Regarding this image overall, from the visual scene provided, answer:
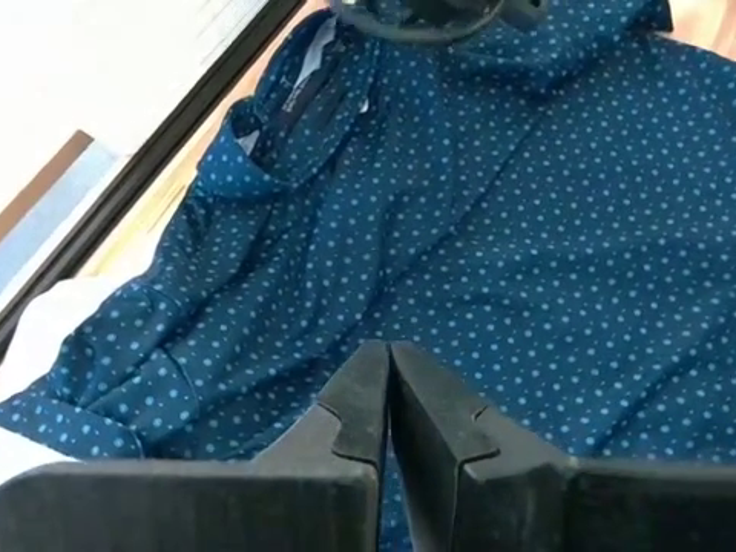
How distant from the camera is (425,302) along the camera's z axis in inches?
15.98

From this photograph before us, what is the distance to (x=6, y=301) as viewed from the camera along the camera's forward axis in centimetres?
41.0

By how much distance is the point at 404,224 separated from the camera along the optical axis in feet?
1.384

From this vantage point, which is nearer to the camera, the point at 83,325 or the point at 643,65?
the point at 83,325

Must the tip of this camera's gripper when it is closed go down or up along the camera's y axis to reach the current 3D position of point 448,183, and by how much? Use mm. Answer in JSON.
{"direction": "up", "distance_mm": 99}

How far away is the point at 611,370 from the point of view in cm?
38.6

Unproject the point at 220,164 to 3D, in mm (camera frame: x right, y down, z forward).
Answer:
(-120, -90, 398)

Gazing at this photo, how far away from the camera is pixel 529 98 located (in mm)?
450

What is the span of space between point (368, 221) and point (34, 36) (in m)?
0.417

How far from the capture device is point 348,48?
471mm

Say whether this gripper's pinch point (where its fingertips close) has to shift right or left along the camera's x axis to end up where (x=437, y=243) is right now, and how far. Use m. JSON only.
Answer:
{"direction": "right", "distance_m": 0.053}

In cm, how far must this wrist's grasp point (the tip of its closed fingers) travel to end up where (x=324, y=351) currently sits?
28.5

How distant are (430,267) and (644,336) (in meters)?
0.174

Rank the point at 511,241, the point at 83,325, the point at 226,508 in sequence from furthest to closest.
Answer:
the point at 511,241 > the point at 83,325 > the point at 226,508

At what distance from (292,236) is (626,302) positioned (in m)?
0.276

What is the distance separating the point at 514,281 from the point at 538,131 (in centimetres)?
14.3

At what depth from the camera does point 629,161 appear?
0.438 m

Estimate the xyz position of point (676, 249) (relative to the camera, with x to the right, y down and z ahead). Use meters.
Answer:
(0.250, -0.022, 0.411)

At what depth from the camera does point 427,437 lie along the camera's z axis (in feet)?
0.244

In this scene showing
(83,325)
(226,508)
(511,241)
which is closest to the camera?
(226,508)

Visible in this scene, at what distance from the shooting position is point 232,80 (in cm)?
48.1

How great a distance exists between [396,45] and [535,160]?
16.9 cm

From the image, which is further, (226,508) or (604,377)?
(604,377)

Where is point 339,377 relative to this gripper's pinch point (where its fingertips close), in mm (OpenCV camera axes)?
(-10, -3, -26)

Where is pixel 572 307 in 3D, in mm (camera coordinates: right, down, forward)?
(162, 25, 401)

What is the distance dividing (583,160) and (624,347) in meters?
0.163
